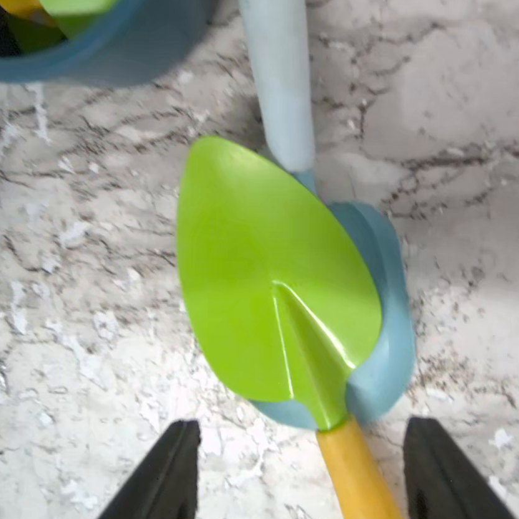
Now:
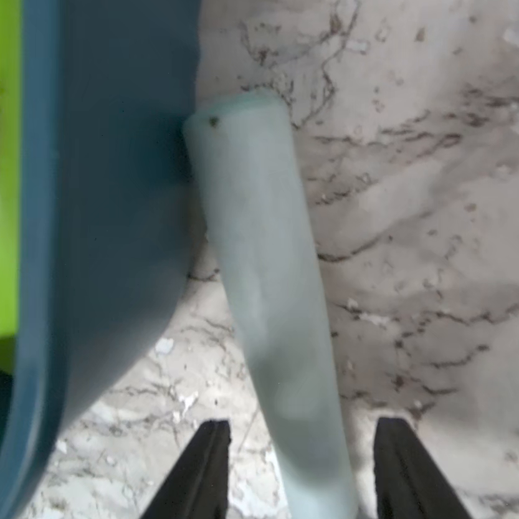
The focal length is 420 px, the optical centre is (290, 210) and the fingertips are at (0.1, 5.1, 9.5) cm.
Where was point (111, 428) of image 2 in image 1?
[138, 147]
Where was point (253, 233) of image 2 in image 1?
out of view
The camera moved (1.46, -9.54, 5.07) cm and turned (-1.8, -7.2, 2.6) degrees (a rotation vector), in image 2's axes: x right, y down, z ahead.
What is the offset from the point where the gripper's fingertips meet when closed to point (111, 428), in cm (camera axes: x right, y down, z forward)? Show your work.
Same point in image 1: (138, 147)
Lens distortion: small
Without the rotation = (138, 147) rotated by (1.8, 7.2, -2.6) degrees = (192, 142)
Disparity in y = 142 - 428 = -286 px
Pixels from centre = 142 - 210 = -68 px
Depth = (focal length · move down - pixels from centre · move ahead) / disparity = (420 · (-9.54) - (-68) · 5.07) / (-286) = (-4006.8 - (-344.76)) / (-286) = -3662.04 / (-286) = 12.8 cm
Right of the camera ≈ -5.5 cm
Down from the camera ≈ 6.2 cm
From the fingertips = (right, down, depth) - fingertips = (-5.5, 6.2, 12.8) - (0.1, 5.1, 9.5) = (-5.6, 1.1, 3.3) cm
Between the fingers? no
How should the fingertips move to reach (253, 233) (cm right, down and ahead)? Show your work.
Same point in image 1: out of view, so can't triangulate
Depth by eye ≈ 9.1 cm
Right of the camera = (x - centre x) · depth / focal length = (253 - 290) · 9.1 / 420 = -0.8 cm
Down from the camera = (y - centre y) · depth / focal length = (233 - 210) · 9.1 / 420 = 0.5 cm
From the fingertips = (right, down, depth) - fingertips = (-0.8, 0.5, 9.1) - (0.1, 5.1, 9.5) = (-0.9, -4.6, -0.4) cm
Between the fingers? no
